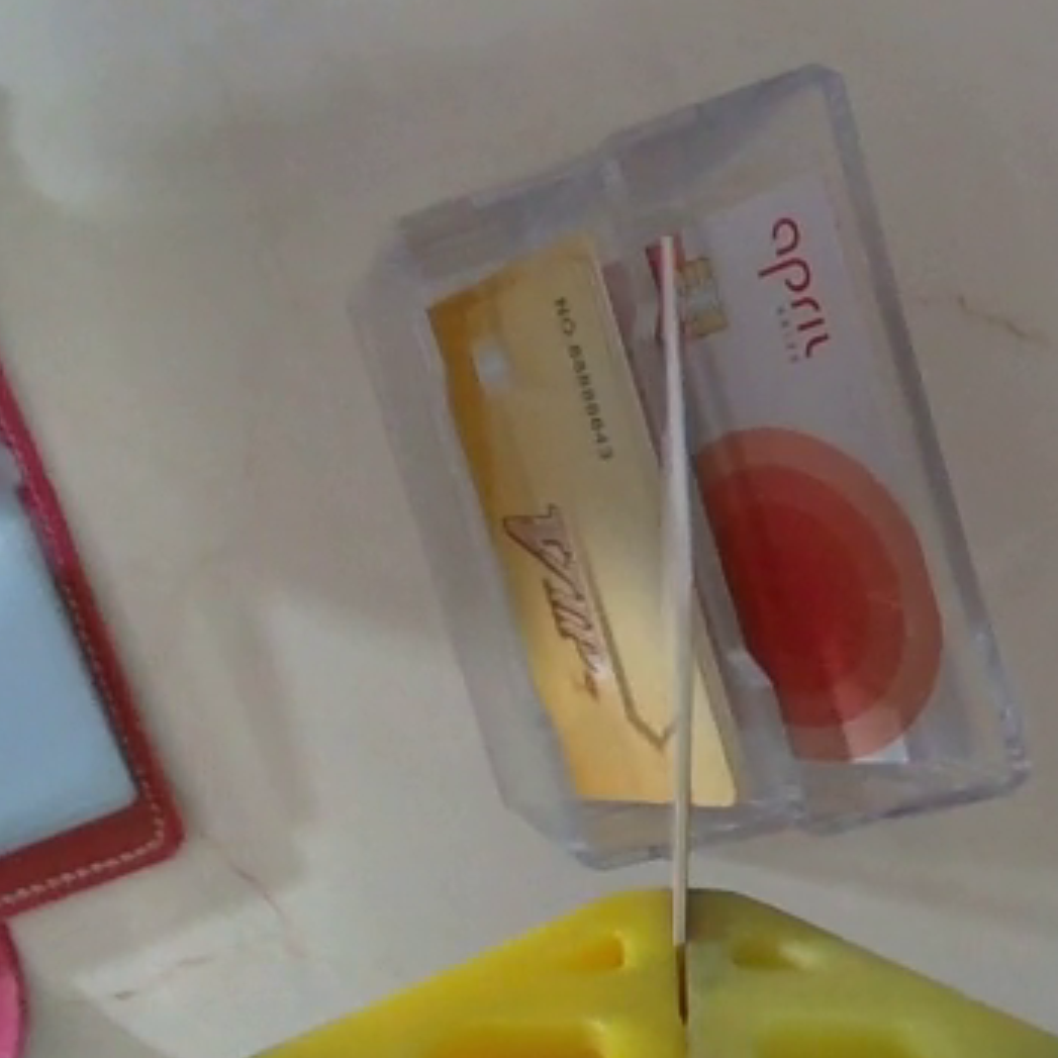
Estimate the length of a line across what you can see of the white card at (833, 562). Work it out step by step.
True size: about 8.4 cm
Edge pixels: (729, 207), (891, 759)
Size in the image = sqrt((891 - 729)^2 + (759 - 207)^2) = 575 px
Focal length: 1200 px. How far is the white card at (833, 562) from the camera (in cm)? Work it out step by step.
Distance from the camera = focal length * true size / size in the image = 1200 * 8.4 / 575 = 17.5 cm
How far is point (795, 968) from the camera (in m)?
0.078
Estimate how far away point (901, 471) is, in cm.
16.6
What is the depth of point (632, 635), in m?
0.187
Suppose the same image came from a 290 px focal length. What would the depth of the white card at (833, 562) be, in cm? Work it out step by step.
Distance from the camera = focal length * true size / size in the image = 290 * 8.4 / 575 = 4.2 cm
